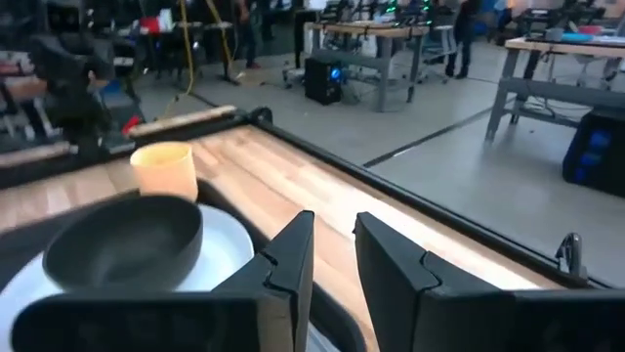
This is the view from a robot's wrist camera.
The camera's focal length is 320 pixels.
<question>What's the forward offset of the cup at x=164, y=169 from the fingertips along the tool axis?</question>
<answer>12.7 inches.</answer>
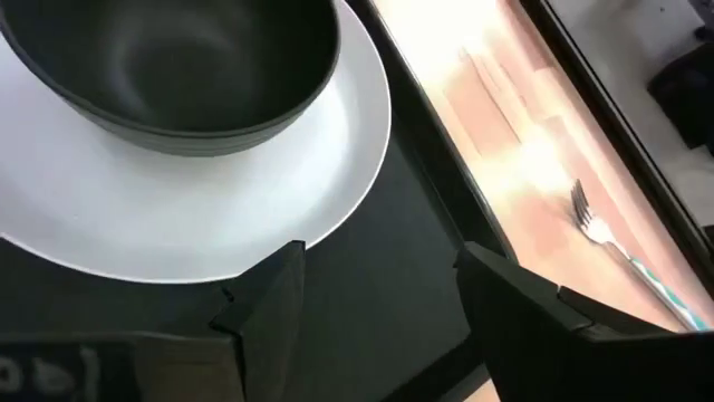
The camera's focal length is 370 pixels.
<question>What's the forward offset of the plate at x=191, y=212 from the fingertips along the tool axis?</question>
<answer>4.1 inches.</answer>
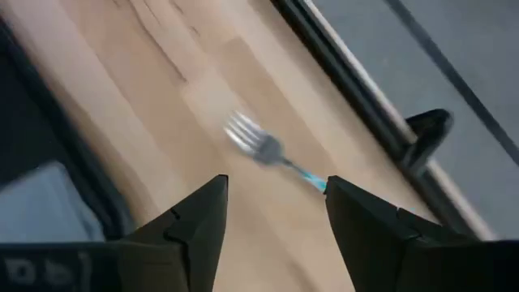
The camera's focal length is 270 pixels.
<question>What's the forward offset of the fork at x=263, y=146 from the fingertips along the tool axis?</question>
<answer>6.1 inches.</answer>
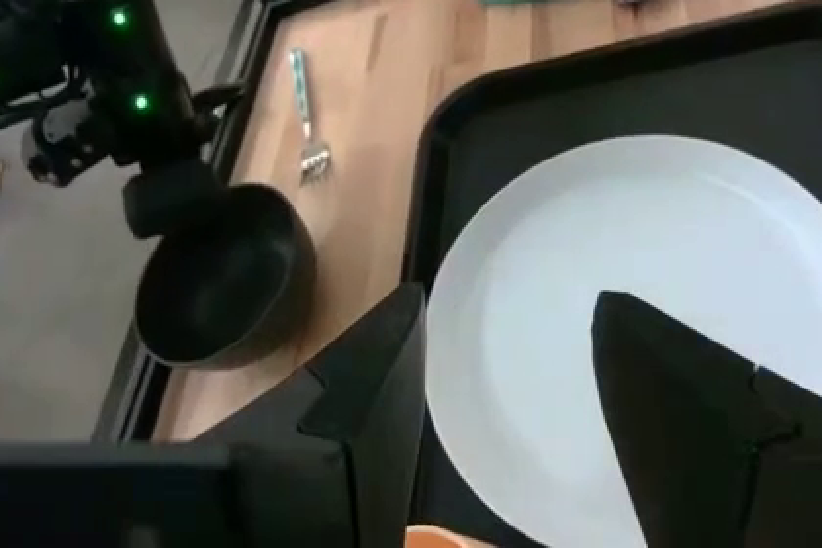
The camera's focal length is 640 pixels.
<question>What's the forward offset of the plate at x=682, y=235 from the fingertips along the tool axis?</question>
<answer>11.2 inches.</answer>
